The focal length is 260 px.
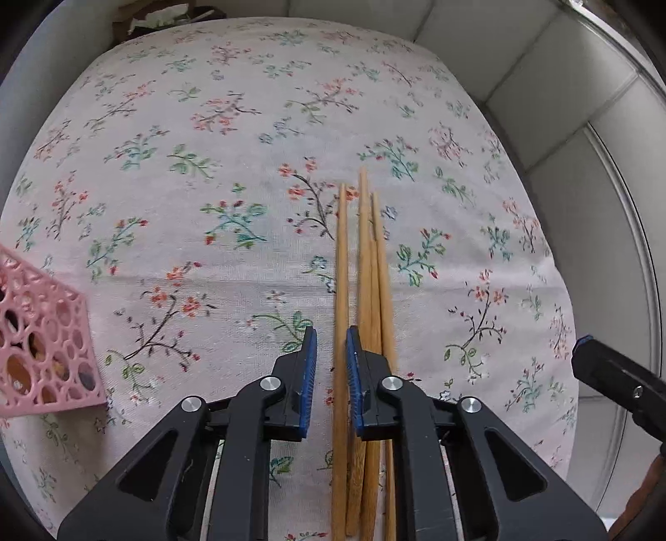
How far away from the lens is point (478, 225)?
0.182 m

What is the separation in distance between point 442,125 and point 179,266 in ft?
0.850

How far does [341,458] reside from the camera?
111 mm

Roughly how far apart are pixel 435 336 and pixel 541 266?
0.155 meters

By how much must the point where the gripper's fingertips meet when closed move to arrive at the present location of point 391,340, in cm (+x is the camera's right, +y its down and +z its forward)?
(3.2, 0.2, 0.6)

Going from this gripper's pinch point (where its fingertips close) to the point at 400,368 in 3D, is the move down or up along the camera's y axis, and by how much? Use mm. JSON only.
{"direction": "down", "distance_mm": 19}

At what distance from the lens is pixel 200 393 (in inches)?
4.21

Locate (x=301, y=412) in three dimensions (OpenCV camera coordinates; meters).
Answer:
(-0.010, 0.042, 0.070)

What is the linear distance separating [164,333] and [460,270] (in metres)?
0.188

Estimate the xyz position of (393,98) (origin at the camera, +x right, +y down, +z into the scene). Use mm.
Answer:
(60, -174, 207)

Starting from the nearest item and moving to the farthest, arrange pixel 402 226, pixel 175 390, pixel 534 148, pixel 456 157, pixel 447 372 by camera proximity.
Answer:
pixel 175 390, pixel 447 372, pixel 402 226, pixel 456 157, pixel 534 148

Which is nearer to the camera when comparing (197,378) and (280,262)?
(197,378)

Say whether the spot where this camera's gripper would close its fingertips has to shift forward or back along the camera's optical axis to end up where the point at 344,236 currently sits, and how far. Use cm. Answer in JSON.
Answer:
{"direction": "forward", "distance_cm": 2.1}

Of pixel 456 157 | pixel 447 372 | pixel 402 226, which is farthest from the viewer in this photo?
pixel 456 157

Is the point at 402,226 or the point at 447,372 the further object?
the point at 402,226

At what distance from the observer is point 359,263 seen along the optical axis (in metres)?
0.148

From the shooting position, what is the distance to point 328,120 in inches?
6.98

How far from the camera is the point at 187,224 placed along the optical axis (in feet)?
0.426

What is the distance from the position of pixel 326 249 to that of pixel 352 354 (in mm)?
67

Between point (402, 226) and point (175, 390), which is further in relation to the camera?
point (402, 226)

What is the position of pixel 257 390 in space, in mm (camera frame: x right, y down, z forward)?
(-24, 37, 73)

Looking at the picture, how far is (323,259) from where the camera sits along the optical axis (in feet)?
0.472

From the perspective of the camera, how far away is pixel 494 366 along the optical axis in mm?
147

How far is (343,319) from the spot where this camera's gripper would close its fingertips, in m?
0.013

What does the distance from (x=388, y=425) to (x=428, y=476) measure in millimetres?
23

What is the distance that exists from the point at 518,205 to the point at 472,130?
0.100 meters

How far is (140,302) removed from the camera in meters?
0.111
